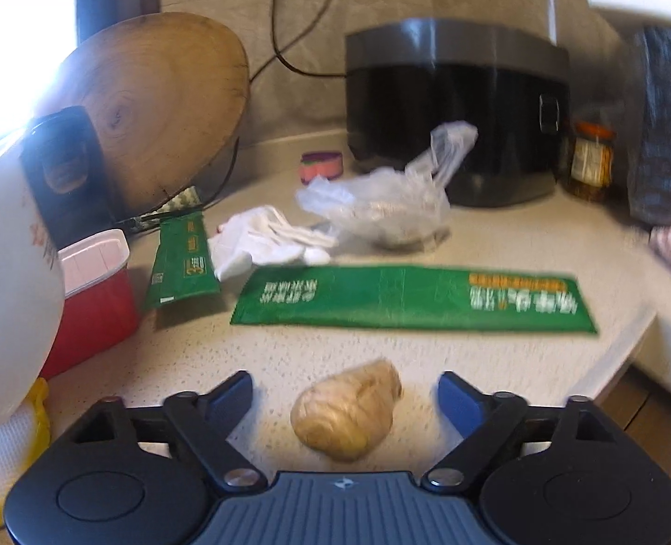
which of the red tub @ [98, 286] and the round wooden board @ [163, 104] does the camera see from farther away The round wooden board.
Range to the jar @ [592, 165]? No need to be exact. Around 38 cm.
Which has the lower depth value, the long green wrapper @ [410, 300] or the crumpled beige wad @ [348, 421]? The crumpled beige wad.
